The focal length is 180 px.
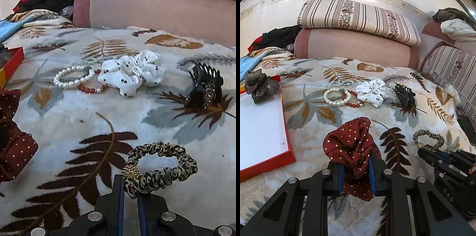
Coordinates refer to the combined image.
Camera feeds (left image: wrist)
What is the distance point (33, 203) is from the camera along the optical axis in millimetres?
128

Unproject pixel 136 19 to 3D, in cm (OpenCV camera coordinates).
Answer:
(6.0, -34.3, 57.3)

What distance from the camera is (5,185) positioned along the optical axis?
139mm

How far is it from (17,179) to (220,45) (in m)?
0.573

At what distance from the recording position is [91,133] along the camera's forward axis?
0.194 m

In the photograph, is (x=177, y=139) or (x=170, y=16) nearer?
(x=177, y=139)

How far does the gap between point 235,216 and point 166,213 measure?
0.095m

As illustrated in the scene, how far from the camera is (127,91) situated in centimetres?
24.0

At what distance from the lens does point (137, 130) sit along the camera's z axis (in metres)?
0.196

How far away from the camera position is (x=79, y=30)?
0.557 m

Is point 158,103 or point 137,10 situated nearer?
point 158,103

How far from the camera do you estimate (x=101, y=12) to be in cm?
59.5

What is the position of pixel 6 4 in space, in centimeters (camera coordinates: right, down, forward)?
(-82.1, -84.6, 97.4)

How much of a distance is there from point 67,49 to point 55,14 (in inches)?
16.43

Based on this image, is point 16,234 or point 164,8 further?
point 164,8

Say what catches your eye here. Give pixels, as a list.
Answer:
- leopard scrunchie (161, 165)

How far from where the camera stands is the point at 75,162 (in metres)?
0.163

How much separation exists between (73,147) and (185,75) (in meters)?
0.226
